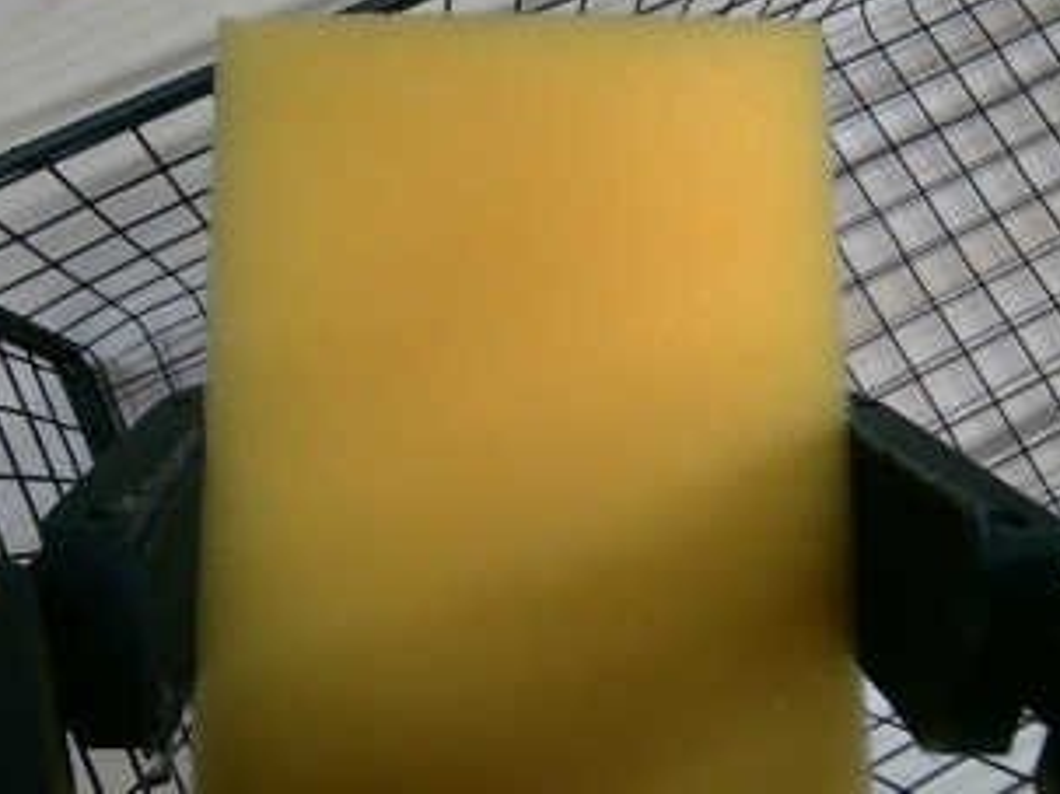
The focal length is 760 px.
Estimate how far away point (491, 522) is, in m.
0.076
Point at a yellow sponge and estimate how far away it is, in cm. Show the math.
Pixel: (523, 540)
Edge pixels: (211, 405), (841, 405)
Size in pixels = 841 - 211 = 630 px
Actual size ≈ 6.5 cm
Depth = focal length · actual size / size in pixels = 760 · 6.5 / 630 = 7.8 cm
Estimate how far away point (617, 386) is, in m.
0.077
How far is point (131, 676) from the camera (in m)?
0.066
